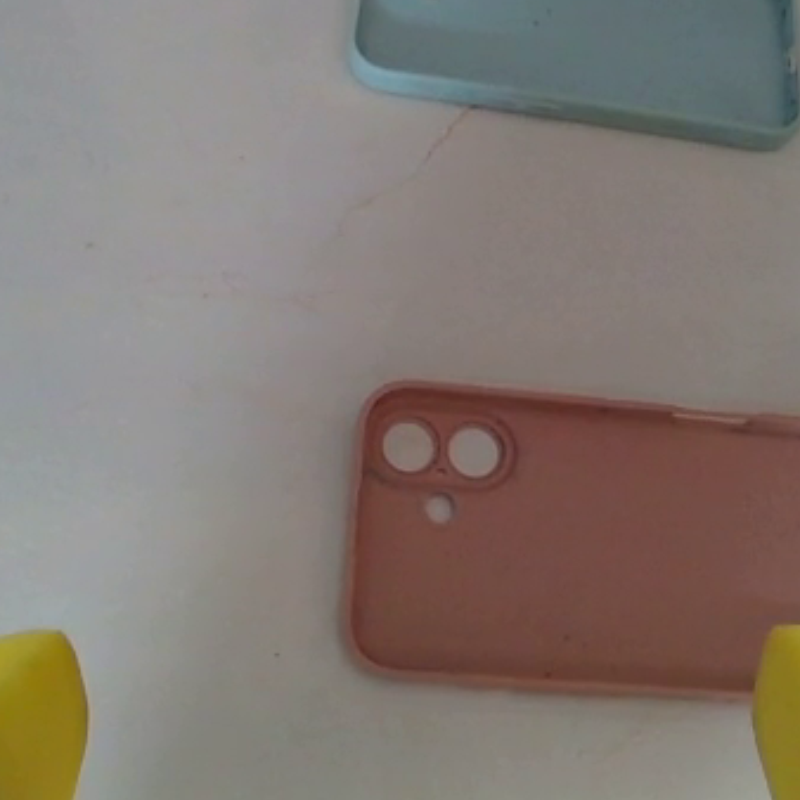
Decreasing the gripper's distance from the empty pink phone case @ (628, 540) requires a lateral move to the right.
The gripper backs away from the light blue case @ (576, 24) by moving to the left.
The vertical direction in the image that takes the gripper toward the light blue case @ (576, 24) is up.
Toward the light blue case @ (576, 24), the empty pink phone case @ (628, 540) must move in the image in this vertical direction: up.
